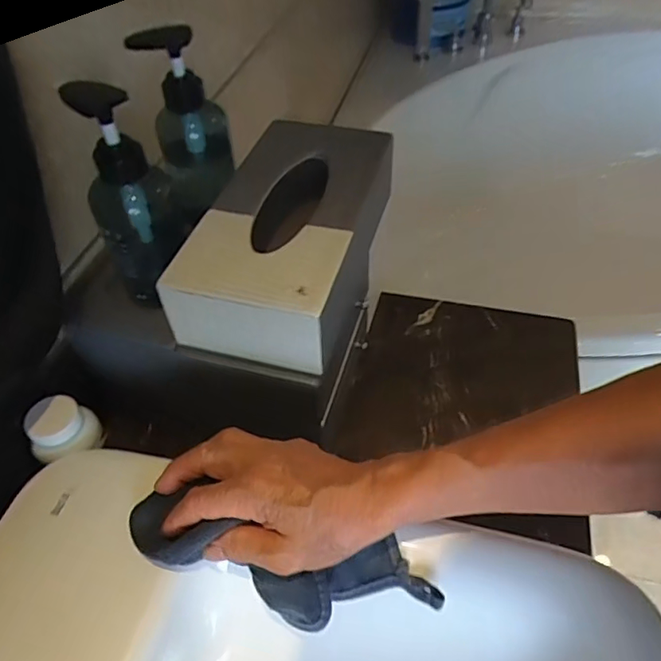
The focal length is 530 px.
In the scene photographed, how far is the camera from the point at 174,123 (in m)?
0.446

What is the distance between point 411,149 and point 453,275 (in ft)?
2.426

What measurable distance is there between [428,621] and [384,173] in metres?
0.386

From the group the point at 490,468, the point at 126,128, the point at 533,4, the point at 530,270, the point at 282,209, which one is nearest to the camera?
the point at 490,468

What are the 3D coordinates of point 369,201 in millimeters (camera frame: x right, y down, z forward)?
(40, -131, 542)

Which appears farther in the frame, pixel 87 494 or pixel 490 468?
pixel 87 494

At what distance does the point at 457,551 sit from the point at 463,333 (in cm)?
29.4

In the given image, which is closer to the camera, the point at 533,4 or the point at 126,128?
the point at 126,128

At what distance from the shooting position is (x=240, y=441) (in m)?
0.359

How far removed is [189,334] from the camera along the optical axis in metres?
0.405

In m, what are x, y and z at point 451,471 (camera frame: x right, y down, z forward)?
(0.071, 0.082, 0.312)

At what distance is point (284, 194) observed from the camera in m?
0.493

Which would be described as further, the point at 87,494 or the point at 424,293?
the point at 424,293

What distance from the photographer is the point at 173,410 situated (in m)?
0.515

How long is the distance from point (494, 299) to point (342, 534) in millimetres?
2098

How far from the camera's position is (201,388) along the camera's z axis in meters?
0.505

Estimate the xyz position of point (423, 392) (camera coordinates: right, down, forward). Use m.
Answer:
(0.097, 0.064, 0.555)

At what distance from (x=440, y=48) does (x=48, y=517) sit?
1.376m

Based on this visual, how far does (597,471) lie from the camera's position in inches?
11.69

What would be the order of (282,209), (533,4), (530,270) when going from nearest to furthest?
(282,209), (533,4), (530,270)

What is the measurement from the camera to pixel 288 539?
311mm

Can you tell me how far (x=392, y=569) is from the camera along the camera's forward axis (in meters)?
0.345

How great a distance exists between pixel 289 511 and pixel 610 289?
7.210ft
